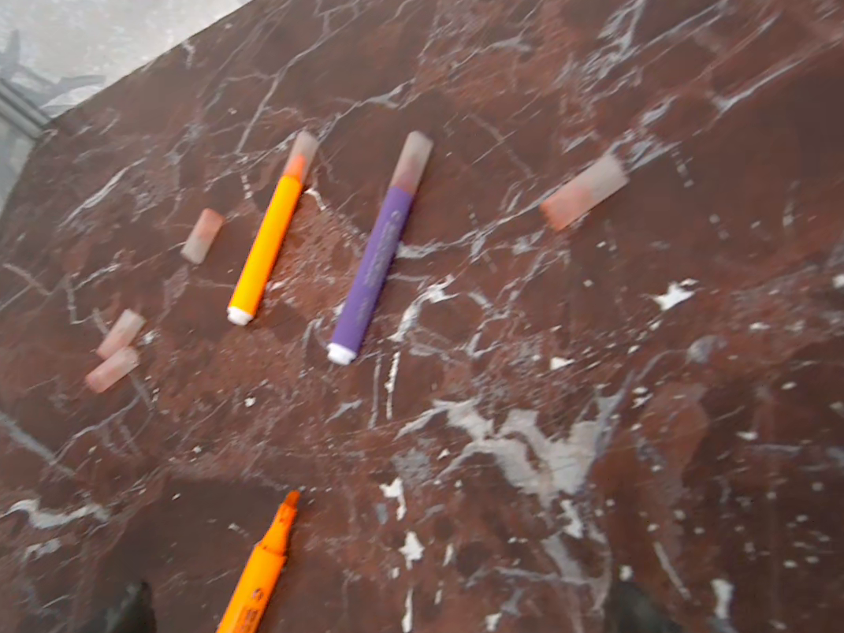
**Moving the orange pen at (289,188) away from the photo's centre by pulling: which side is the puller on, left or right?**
Left.

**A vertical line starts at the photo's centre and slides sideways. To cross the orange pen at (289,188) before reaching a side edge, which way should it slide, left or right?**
Left.

